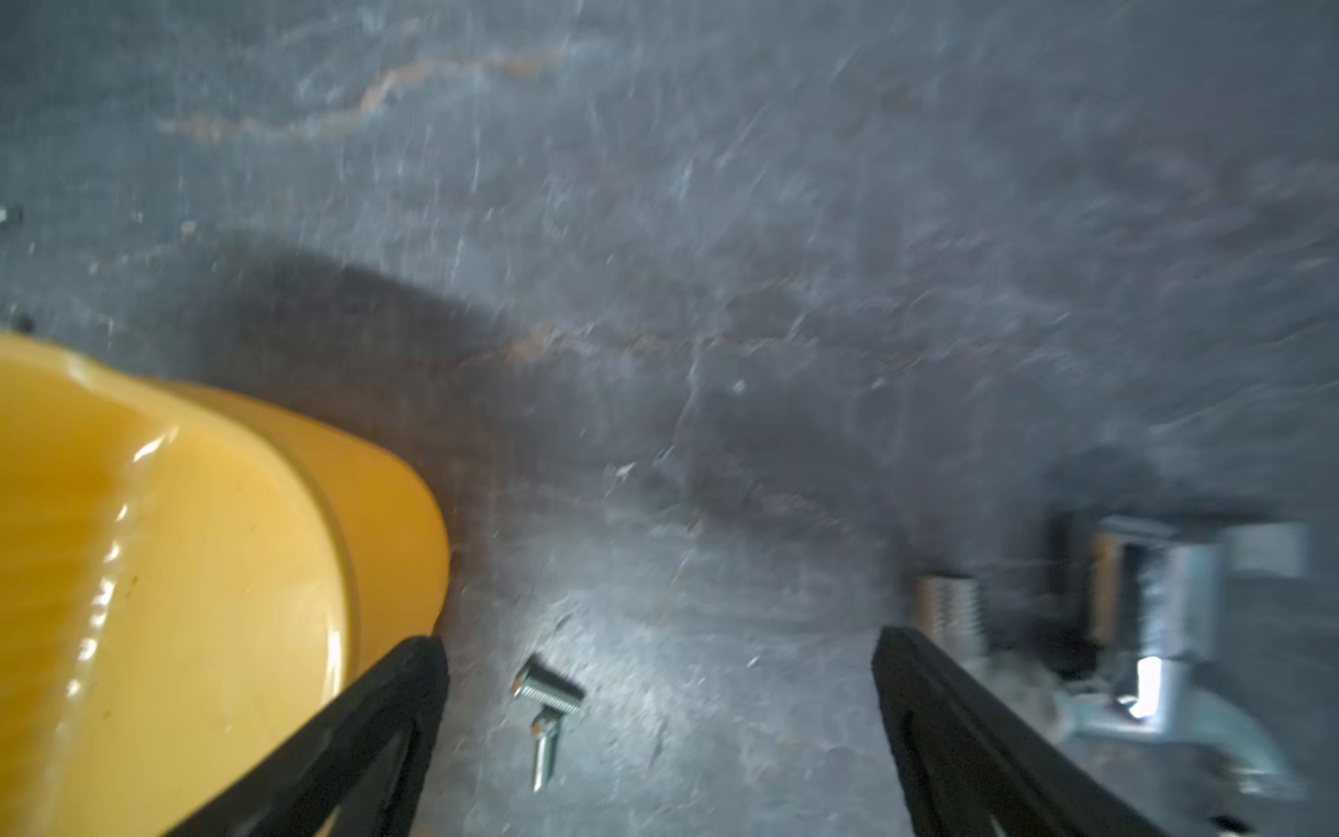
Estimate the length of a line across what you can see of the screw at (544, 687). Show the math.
Physical size ≈ 2.5 cm
Edges: (515, 679), (582, 698)
Size in the image = √((582 - 515)² + (698 - 679)²) = 70 px
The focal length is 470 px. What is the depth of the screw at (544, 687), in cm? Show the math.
Depth = focal length × physical size / size in the image = 470 × 2.5 / 70 = 16.8 cm
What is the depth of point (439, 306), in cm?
17.6
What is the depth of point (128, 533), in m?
0.183
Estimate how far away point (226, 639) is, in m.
0.177
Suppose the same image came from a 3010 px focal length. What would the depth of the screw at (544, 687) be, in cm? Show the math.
Depth = focal length × physical size / size in the image = 3010 × 2.5 / 70 = 107.5 cm
